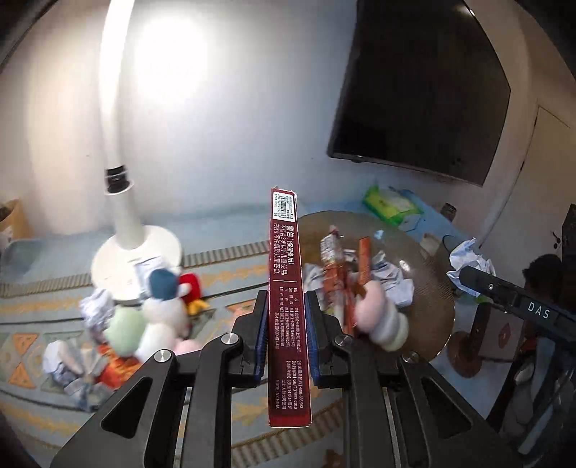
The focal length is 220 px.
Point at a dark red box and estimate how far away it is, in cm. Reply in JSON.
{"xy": [286, 306], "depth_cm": 10.5}
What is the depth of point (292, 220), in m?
0.141
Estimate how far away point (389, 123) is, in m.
0.315
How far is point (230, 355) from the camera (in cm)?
7.0
